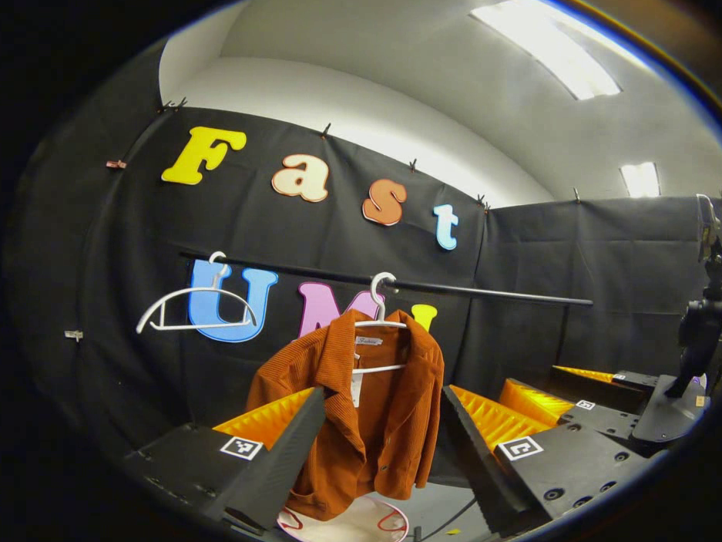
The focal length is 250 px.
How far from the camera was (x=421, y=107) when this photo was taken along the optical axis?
5.588 ft

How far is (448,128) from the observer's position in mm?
1722

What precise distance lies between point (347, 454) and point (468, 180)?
1.964 meters

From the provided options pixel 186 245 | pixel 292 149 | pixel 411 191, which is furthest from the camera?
pixel 411 191

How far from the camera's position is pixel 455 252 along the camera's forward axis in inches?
46.14

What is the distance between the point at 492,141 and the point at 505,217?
56.95 inches

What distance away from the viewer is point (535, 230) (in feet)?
3.228

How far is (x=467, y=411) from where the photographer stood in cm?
10.0

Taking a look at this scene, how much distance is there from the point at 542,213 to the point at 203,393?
5.763 feet

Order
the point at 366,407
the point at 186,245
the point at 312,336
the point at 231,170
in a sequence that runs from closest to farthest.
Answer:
the point at 312,336 < the point at 366,407 < the point at 186,245 < the point at 231,170

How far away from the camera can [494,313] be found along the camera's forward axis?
1056mm

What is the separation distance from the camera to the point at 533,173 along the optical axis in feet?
6.810

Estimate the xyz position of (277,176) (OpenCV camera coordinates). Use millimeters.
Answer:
(-340, -421, 873)

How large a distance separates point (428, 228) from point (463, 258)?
0.266 meters

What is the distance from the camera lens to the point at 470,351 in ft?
3.411

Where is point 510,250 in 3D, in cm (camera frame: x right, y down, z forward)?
(75.5, -12.0, 108.0)

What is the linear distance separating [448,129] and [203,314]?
226.9 cm

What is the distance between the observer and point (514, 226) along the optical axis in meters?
1.106

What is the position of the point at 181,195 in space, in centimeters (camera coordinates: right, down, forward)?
(-68.0, -32.0, 69.8)

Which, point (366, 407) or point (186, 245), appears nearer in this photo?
point (366, 407)

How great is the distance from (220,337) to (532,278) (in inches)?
50.74

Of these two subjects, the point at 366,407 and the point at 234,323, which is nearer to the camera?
the point at 366,407

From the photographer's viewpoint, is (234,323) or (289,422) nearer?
(289,422)
